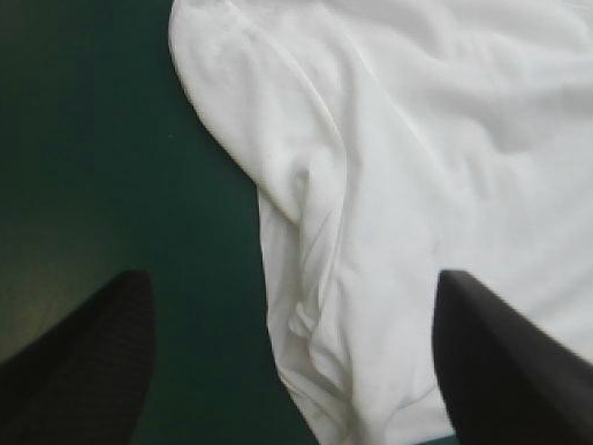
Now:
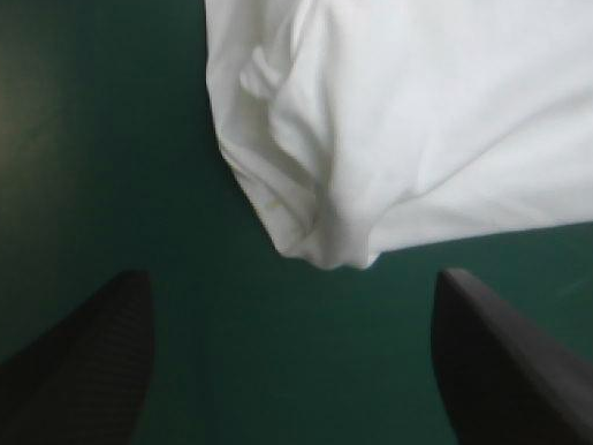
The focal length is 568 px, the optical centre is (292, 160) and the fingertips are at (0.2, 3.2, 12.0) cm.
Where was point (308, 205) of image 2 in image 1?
[343, 415]
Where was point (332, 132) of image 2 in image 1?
[350, 359]
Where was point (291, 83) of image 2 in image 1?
[320, 327]
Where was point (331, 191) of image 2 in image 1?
[354, 402]
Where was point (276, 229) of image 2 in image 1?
[322, 436]
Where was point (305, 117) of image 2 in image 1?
[331, 350]
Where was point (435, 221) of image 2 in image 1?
[434, 421]
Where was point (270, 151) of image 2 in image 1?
[312, 374]
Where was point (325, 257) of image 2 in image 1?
out of view
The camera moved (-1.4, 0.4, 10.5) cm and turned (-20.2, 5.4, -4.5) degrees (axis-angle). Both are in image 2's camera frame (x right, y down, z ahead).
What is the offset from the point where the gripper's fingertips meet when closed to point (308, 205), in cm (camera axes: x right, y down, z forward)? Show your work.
Same point in image 1: (343, 415)
Lens distortion: small
Corrected for the turn = (343, 415) rotated by (20.2, -5.4, 4.5) degrees = (276, 200)
Parallax in x = 276 - 308 = -32 px
Pixels from centre = 276 - 292 = -16 px
Depth = (focal length × move right - pixels from centre × move ahead) / parallax = (568 × (-1.4) - (-16) × 10.5) / (-32) = (-795.2 - (-168)) / (-32) = -627.2 / (-32) = 19.6 cm
Right of the camera = (x - centre x) × depth / focal length = (308 - 292) × 19.6 / 568 = 0.6 cm
Down from the camera = (y - centre y) × depth / focal length = (205 - 160) × 19.6 / 568 = 1.6 cm
From the fingertips = (right, down, depth) - fingertips = (0.6, 1.6, 19.6) - (0.2, 3.2, 12.0) = (0.4, -1.6, 7.6) cm
Is that point where the fingertips would close? no
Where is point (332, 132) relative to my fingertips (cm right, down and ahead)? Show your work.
Same point in image 1: (350, 359)
Lens distortion: small
Corrected for the turn = (350, 359) rotated by (20.2, -5.4, 4.5) degrees = (287, 152)
Parallax in x = 287 - 332 = -45 px
Pixels from centre = 287 - 292 = -5 px
Depth = (focal length × move right - pixels from centre × move ahead) / parallax = (568 × (-1.4) - (-5) × 10.5) / (-45) = (-795.2 - (-52.5)) / (-45) = -742.7 / (-45) = 16.5 cm
Right of the camera = (x - centre x) × depth / focal length = (332 - 292) × 16.5 / 568 = 1.2 cm
Down from the camera = (y - centre y) × depth / focal length = (132 - 160) × 16.5 / 568 = -0.8 cm
From the fingertips = (right, down, depth) - fingertips = (1.2, -0.8, 16.5) - (0.2, 3.2, 12.0) = (1.0, -4.0, 4.5) cm
Is that point where the fingertips would close? no
